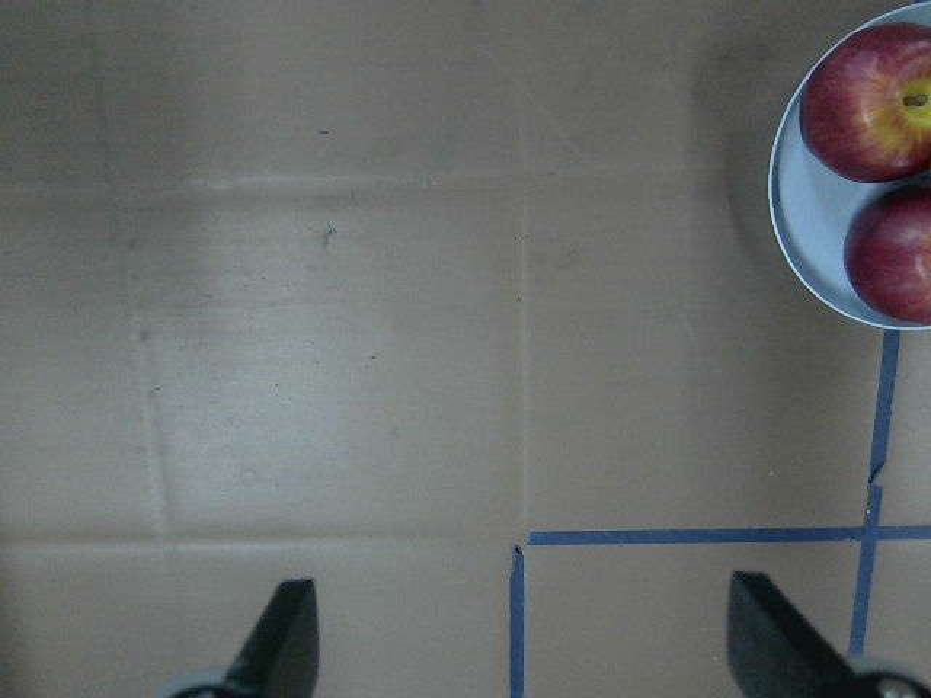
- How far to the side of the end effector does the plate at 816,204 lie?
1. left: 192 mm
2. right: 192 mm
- 2
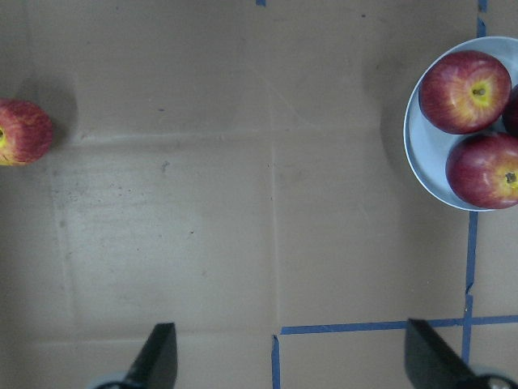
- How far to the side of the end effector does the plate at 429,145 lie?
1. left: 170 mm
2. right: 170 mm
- 2
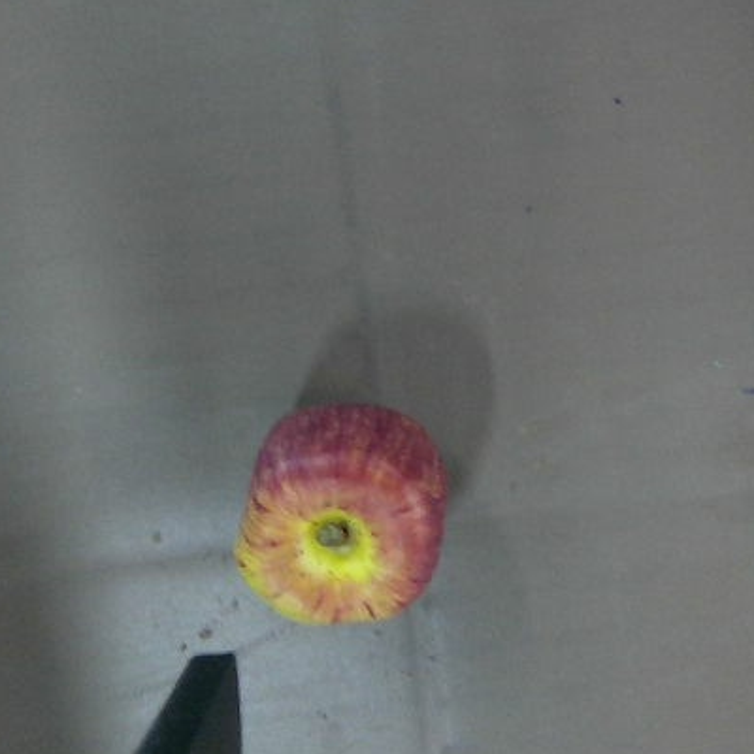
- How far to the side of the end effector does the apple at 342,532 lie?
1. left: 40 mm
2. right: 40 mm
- 1
